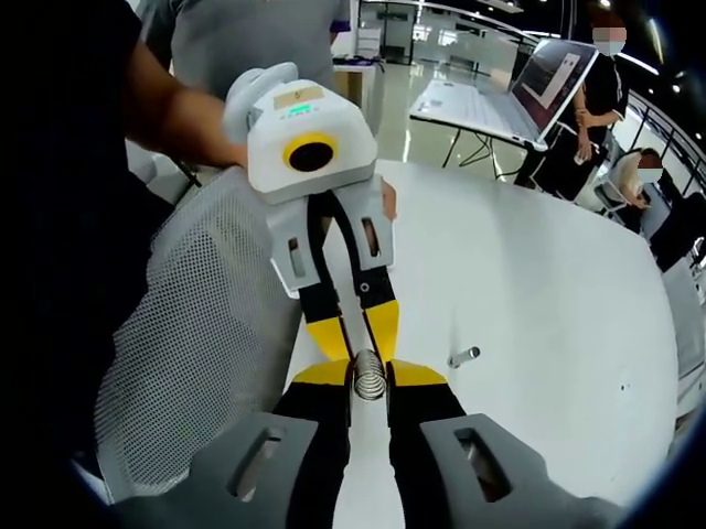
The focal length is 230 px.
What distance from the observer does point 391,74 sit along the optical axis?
3.159 meters

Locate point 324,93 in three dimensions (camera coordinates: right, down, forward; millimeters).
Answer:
(-19, -84, 94)

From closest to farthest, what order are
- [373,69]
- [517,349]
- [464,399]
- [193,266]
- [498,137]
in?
[193,266] < [464,399] < [517,349] < [498,137] < [373,69]

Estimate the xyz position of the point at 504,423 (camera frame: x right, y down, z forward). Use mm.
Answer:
(171, 195, 192)

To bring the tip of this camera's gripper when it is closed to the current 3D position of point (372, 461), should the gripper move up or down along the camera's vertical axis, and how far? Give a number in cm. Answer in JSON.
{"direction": "down", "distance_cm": 14.8}

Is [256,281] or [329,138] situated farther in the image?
[256,281]

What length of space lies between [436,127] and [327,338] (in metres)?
2.774

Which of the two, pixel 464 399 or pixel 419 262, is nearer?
pixel 464 399

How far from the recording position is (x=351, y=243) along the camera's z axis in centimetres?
15.4

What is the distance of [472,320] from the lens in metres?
0.275

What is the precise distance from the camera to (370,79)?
153.2 centimetres

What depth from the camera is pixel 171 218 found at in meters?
0.149

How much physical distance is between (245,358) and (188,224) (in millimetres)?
150

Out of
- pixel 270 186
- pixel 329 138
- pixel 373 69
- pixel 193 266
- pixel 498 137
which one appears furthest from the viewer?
pixel 373 69

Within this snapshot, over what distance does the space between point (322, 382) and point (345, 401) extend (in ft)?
0.050

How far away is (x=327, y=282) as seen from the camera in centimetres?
14.3

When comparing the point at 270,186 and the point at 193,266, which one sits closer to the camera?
the point at 270,186

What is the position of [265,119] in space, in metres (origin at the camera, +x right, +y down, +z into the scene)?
(-0.046, -0.068, 0.090)

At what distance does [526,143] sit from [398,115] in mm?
2687

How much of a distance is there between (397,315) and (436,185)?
36.9cm

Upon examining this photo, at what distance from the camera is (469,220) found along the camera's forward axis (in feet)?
1.242

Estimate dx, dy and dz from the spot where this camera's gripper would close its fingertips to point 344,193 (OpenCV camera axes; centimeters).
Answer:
(-1.5, -10.7, 2.4)

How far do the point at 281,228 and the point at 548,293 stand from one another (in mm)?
395

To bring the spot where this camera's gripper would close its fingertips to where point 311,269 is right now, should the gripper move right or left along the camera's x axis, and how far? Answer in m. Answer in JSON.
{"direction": "left", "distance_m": 0.035}

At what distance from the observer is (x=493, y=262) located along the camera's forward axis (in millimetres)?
327

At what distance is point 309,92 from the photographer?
94 millimetres

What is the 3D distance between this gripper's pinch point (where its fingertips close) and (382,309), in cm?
3.7
